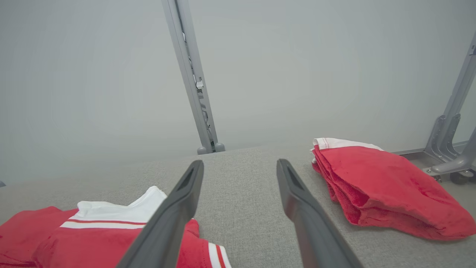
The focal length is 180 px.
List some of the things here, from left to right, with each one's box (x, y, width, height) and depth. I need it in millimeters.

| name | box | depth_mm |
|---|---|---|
| folded red cloth | [32, 219, 199, 49] | 184 |
| gray metal stand | [162, 0, 63, 154] | 549 |
| folded red cloth | [312, 138, 164, 102] | 223 |

